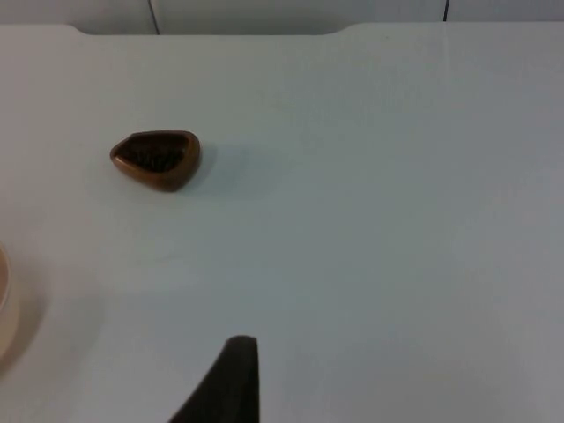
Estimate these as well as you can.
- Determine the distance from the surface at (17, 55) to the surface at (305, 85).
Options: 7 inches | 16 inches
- 16 inches
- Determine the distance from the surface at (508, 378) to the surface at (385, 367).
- 3 inches.
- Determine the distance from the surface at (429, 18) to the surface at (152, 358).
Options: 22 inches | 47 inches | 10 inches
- 22 inches
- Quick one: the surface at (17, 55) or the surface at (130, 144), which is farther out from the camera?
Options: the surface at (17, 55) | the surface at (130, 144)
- the surface at (17, 55)
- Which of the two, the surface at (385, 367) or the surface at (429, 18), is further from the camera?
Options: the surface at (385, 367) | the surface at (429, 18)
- the surface at (429, 18)
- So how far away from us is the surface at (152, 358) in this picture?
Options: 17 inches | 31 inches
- 17 inches
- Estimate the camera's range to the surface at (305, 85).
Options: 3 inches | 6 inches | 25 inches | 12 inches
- 25 inches
